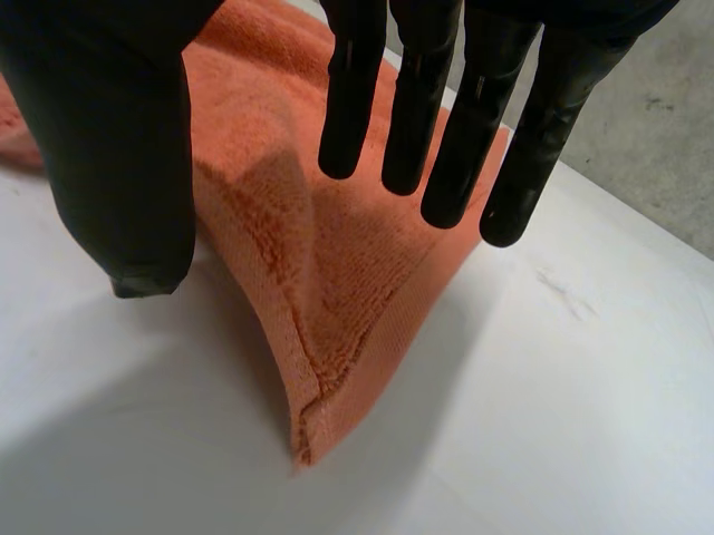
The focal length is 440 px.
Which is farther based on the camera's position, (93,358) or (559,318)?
(559,318)

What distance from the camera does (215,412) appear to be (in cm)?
10.5

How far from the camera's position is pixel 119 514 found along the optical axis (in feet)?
0.270

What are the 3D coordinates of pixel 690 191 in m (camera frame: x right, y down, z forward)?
(0.393, -0.085, 0.508)

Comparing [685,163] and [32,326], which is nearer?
[32,326]

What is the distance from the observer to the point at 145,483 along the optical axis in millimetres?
88

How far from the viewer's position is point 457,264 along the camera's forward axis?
0.664ft

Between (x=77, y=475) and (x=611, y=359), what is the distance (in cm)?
21.3

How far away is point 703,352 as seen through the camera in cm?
26.4

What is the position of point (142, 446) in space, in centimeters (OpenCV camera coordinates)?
(-4.5, 3.9, 9.3)

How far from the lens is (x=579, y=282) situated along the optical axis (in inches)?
10.12

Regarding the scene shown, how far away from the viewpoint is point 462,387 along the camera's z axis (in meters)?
0.147

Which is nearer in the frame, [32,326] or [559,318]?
[32,326]

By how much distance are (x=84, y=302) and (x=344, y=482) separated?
79mm

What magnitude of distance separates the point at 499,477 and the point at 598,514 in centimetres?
3.6

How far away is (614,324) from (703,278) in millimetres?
273

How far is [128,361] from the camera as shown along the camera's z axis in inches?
4.11

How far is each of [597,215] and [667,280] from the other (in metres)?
0.085

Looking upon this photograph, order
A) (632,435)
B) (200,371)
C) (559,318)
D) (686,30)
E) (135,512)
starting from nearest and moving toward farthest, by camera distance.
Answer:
(135,512)
(200,371)
(632,435)
(559,318)
(686,30)

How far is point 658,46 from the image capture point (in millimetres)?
479

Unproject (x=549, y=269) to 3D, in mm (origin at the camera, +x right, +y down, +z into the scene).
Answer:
(113, 3, 251)

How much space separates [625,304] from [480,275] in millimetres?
121

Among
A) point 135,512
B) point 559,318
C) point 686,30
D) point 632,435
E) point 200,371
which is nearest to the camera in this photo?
point 135,512
